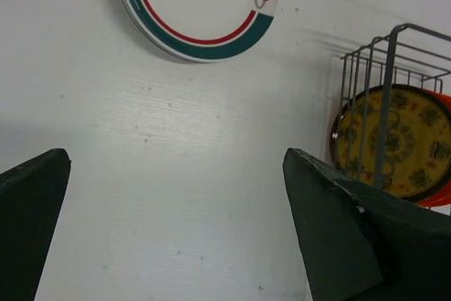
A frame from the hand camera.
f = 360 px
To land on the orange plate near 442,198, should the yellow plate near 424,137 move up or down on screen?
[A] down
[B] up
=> A
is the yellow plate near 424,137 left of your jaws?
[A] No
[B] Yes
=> A
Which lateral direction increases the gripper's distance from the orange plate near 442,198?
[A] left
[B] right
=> A
